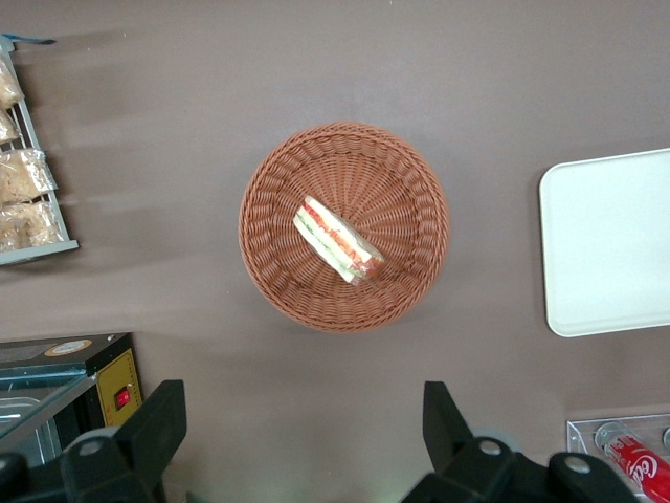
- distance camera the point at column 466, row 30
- 56.7 centimeters or so.
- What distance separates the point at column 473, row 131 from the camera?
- Looks like 58.9 centimeters.
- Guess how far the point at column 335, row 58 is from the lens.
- 58.0 centimeters from the camera.
